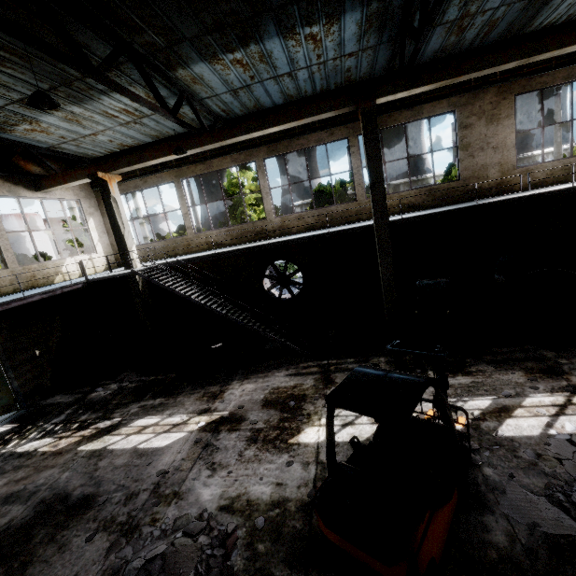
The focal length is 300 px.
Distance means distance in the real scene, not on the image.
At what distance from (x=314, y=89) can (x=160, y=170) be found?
7760mm

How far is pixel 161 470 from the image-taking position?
6455 mm

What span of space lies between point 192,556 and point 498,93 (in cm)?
1596

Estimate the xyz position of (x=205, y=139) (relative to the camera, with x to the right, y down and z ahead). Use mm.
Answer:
(-2873, -5190, 10408)

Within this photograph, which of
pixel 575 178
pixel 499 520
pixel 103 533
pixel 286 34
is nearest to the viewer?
pixel 499 520

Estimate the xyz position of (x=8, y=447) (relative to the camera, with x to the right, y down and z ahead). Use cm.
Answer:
(-799, 457, 853)

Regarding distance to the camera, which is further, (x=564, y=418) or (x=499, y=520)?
(x=564, y=418)

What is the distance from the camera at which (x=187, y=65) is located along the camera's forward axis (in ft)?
28.4

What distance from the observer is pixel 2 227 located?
1075cm

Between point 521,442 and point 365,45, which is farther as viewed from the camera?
point 365,45

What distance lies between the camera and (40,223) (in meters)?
64.5

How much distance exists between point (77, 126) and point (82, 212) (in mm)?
4474

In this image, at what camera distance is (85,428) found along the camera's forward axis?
8.72 metres

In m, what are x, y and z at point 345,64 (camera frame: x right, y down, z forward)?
(2.01, -7.75, 10.35)

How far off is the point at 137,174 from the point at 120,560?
1438cm

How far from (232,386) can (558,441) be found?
7759mm

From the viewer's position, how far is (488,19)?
30.4 ft

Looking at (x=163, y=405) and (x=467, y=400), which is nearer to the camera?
(x=467, y=400)

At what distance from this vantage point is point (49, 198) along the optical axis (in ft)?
41.8

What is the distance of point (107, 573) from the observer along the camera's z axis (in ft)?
15.1

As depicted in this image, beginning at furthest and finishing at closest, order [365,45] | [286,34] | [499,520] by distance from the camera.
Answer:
[365,45] → [286,34] → [499,520]

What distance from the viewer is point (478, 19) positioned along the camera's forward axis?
361 inches

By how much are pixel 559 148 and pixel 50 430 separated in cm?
2423
